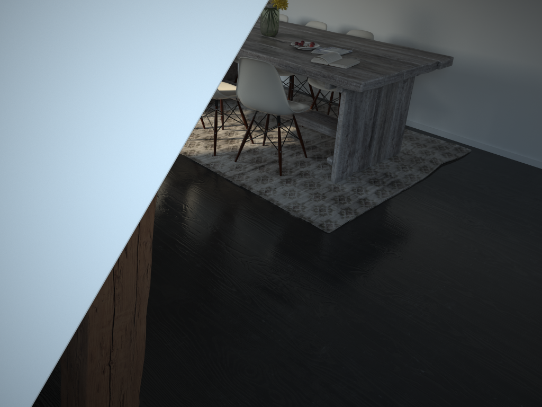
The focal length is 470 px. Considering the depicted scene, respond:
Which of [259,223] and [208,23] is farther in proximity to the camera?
[259,223]

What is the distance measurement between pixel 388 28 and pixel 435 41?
0.47 metres

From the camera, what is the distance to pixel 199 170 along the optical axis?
3.33 m

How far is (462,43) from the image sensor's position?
3.77 metres

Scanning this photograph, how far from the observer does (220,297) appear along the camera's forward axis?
2.18 m

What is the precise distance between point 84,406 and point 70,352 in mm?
131

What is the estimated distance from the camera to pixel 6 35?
21 cm

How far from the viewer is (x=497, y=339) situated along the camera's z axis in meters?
2.04

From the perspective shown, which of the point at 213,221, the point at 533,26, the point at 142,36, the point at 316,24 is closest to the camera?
the point at 142,36

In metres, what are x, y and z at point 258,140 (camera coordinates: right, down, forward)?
(-0.11, -0.51, 3.85)

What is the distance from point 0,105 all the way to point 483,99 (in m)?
4.11

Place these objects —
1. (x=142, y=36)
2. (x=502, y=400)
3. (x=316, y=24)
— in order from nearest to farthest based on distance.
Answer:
(x=142, y=36) → (x=502, y=400) → (x=316, y=24)

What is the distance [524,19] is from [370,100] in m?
1.36

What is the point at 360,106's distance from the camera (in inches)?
121

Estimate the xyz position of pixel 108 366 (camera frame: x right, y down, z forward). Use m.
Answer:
(-0.38, 0.38, 1.10)

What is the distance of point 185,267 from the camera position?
93.0 inches

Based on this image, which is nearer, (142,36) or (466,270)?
(142,36)

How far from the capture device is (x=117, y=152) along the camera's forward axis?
0.27 metres

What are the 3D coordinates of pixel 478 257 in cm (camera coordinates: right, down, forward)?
(113, 29, 257)

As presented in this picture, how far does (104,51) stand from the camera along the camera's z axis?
0.24 m

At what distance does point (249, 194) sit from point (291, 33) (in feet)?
5.18

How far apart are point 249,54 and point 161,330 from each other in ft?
6.55

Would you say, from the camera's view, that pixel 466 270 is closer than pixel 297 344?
No
